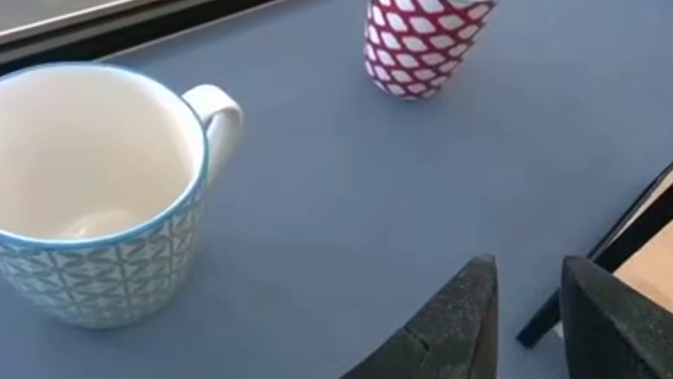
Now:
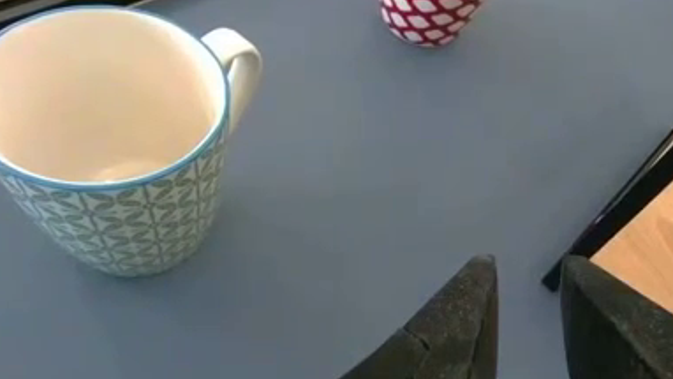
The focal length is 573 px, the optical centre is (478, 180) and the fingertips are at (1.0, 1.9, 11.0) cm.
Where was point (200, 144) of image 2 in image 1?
[175, 202]
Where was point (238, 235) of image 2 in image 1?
[213, 285]
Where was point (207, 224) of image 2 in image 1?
[179, 277]
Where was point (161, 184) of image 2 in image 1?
[134, 242]
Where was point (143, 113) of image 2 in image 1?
[121, 167]
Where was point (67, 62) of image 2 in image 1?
[47, 118]
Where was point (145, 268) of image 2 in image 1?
[114, 321]
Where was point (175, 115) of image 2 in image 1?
[152, 171]
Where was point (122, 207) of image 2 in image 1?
[92, 264]
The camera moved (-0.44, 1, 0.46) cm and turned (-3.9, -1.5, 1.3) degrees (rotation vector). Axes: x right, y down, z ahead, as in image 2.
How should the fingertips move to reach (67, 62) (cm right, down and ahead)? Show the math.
Same point in image 1: (47, 118)
Lens distortion: small
Corrected for the turn = (47, 118) rotated by (3.9, 1.5, -1.3) degrees = (65, 89)
Shift in y = 89 - 62 = 27 px
Pixels from centre = 89 - 180 = -91 px
Depth = (focal length * move down - pixels from centre * move ahead) / shift = (573 * 1 - (-91) * 0.46) / 27 = (573 - (-41.86)) / 27 = 614.86 / 27 = 22.8 cm
Right of the camera ≈ -16.6 cm
Down from the camera ≈ -4.8 cm
From the fingertips = (right, down, depth) - fingertips = (-16.6, -4.8, 22.8) - (1.0, 1.9, 11.0) = (-17.6, -6.7, 11.8) cm
Between the fingers? no
